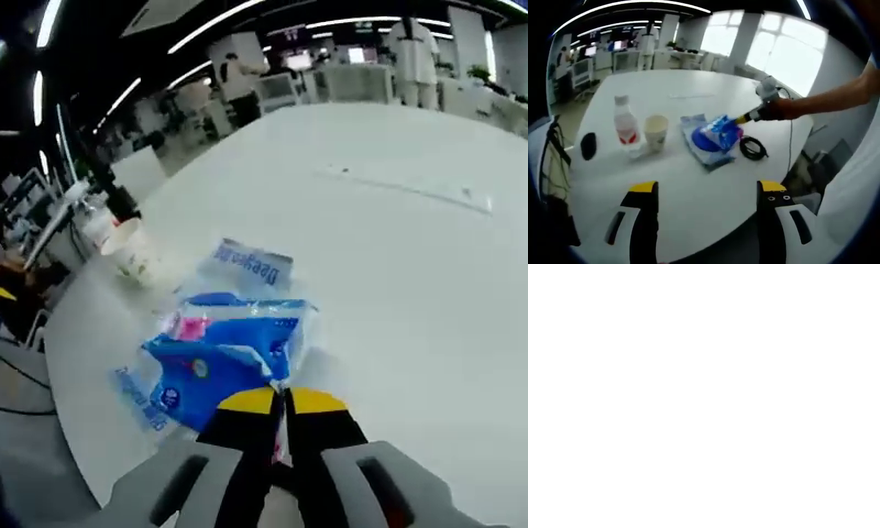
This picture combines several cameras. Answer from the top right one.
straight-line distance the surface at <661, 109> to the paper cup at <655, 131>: 21.8 cm.
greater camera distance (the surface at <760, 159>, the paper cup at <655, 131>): The surface at <760, 159>.
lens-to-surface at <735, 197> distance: 26.2 cm.
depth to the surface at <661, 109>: 45.7 cm.
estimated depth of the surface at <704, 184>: 27.2 cm.
